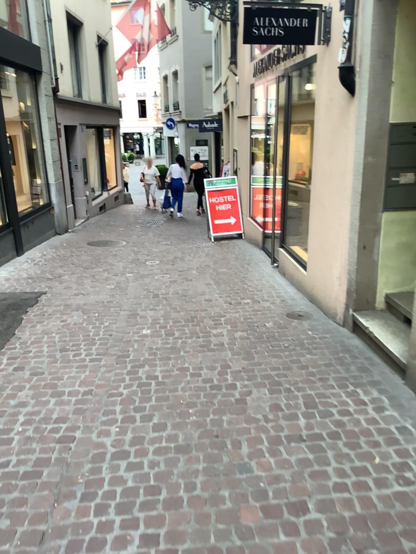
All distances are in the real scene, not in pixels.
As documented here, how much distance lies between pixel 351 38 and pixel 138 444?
3275mm

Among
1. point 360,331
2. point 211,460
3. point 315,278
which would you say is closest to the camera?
point 211,460

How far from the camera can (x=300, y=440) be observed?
258 cm

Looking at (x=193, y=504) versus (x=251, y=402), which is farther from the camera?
(x=251, y=402)

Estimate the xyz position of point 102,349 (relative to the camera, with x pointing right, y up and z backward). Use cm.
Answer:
(-88, -60, -394)

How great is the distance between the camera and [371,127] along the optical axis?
3.56 metres

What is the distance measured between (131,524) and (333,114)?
3.64 metres

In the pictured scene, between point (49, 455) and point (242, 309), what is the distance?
2670 millimetres

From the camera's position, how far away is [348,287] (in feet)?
13.0

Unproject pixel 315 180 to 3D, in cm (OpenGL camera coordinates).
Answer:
(105, 94, -458)

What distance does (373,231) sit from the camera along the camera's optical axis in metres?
3.82

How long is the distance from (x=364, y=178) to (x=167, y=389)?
2.21 meters

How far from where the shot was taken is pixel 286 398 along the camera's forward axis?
9.93 feet

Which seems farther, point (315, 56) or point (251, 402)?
point (315, 56)

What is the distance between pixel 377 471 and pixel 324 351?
4.81 ft

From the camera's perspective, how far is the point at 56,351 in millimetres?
3897

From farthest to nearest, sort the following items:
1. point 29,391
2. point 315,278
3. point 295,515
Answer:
point 315,278, point 29,391, point 295,515

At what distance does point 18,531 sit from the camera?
6.65 ft

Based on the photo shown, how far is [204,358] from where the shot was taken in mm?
3716

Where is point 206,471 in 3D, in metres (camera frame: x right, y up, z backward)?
(0.00, -0.97, -2.36)

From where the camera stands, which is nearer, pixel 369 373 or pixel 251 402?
pixel 251 402

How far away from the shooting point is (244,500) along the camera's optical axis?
7.09ft

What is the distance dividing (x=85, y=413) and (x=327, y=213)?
112 inches
